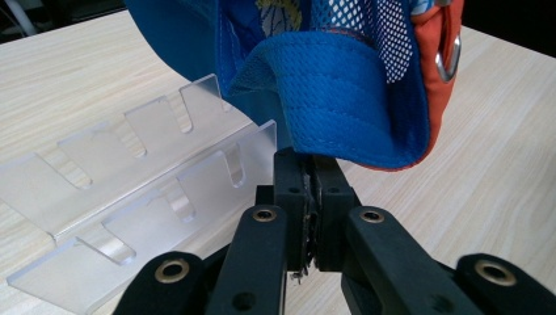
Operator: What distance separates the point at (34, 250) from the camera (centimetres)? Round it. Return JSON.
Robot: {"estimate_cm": 19}
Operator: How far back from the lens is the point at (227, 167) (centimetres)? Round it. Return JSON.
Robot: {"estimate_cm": 17}
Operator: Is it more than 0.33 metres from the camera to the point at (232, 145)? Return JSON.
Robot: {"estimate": false}
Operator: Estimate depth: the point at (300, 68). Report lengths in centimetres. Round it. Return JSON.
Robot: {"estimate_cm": 8}
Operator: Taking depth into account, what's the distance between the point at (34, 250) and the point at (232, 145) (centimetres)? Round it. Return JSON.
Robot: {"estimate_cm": 15}
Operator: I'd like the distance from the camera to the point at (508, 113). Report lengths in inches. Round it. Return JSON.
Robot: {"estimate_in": 12}
